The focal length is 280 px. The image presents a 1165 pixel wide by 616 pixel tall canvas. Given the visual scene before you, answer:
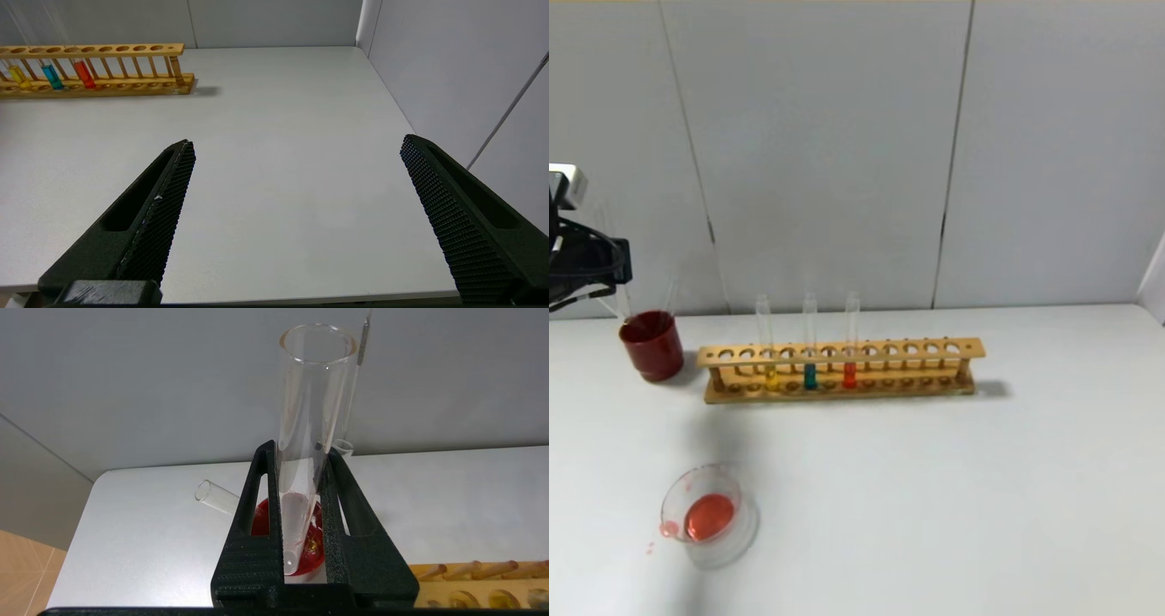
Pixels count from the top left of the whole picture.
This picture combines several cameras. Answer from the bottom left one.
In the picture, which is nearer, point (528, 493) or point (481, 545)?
point (481, 545)

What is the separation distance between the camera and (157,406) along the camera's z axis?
0.327 meters

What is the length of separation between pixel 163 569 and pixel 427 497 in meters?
0.348

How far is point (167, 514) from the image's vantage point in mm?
383

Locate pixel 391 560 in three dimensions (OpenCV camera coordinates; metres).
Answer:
(0.032, 0.027, 0.073)

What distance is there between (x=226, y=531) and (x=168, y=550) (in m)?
0.077

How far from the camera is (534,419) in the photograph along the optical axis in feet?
1.144

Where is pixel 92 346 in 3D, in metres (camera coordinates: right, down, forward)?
(-0.169, -0.107, 0.259)

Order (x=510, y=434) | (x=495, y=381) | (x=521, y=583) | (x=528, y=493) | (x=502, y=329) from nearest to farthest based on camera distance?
(x=521, y=583), (x=502, y=329), (x=495, y=381), (x=528, y=493), (x=510, y=434)

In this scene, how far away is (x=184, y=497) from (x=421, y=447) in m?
0.347

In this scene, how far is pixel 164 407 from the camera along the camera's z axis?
327mm

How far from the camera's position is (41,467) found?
43.1cm

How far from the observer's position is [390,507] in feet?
1.163

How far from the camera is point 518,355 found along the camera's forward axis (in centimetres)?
27.4

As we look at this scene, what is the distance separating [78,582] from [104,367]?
0.267 meters

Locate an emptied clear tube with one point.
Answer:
(310,414)

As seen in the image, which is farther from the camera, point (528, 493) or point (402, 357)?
point (528, 493)

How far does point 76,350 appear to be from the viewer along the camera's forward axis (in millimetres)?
261
